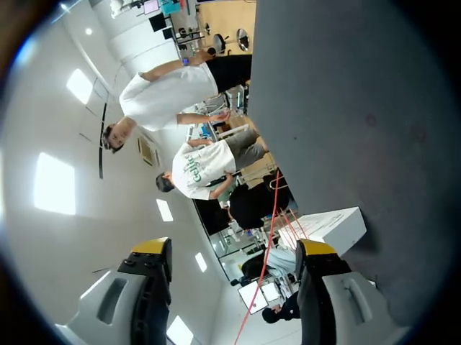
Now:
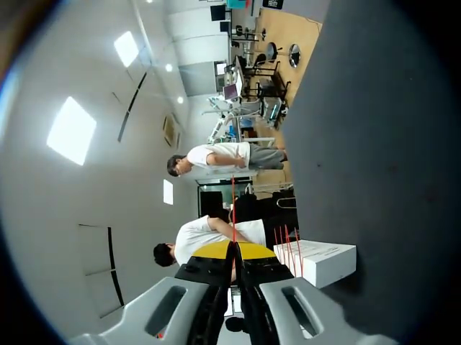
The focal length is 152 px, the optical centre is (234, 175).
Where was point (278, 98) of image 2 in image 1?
[239, 86]
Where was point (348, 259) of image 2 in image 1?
[355, 223]
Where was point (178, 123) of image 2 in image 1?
[152, 141]
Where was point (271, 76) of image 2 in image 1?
hidden
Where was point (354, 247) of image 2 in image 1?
[357, 209]
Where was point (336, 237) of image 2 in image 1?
[335, 204]
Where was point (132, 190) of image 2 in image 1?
[130, 221]
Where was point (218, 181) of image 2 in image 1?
[209, 183]
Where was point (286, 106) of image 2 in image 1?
[248, 91]
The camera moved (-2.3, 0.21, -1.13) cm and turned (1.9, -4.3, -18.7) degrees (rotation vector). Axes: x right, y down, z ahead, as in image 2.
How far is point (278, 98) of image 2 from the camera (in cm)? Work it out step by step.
In image 1: (239, 86)
Lens distortion: too large to triangulate
Estimated depth ~ 220.7 cm
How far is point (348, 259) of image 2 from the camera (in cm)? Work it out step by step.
In image 1: (355, 223)
Lens distortion: too large to triangulate
Estimated depth ~ 20.4 cm
